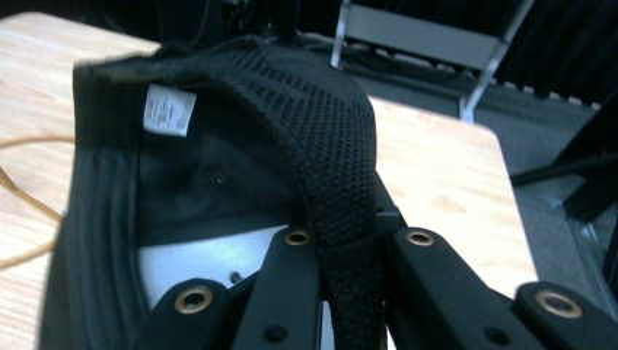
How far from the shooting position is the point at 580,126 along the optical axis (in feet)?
5.920

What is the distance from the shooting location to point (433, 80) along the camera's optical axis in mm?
1965

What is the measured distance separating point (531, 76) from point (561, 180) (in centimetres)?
86.7

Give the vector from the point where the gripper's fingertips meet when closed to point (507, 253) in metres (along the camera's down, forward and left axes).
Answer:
(0.071, 0.197, -0.187)

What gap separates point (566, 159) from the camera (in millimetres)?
1198

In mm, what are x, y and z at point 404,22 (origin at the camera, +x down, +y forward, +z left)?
(-738, 1530, -466)

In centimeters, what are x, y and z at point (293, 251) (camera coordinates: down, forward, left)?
(1.8, 7.3, 0.3)

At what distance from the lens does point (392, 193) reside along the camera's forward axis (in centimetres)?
34.8

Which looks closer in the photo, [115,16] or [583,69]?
[115,16]

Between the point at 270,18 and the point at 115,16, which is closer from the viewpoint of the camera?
the point at 115,16

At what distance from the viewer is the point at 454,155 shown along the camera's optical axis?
0.412 meters

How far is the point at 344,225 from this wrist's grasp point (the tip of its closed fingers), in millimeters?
39

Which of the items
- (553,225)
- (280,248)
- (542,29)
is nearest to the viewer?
(280,248)

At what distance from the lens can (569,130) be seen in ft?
5.770

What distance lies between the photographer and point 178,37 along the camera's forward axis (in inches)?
60.63

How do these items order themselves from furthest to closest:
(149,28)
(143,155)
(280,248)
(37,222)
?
(149,28) → (37,222) → (143,155) → (280,248)

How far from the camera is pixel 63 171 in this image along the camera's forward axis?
312 millimetres

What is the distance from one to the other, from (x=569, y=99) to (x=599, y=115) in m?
1.116

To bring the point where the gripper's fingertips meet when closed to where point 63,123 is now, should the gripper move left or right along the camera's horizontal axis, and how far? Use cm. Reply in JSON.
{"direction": "left", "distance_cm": 29.1}

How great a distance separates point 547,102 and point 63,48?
2.394m

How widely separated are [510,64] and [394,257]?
91.12 inches

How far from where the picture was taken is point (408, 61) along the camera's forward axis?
2.099m

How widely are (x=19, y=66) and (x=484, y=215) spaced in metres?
0.626

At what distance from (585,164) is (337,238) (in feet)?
4.662

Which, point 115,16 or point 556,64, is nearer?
point 115,16

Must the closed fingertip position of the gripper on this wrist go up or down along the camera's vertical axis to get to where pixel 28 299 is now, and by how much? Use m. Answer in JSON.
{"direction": "down", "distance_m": 0.082}

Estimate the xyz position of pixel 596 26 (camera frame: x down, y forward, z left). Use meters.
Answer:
(-0.776, 1.659, -1.515)
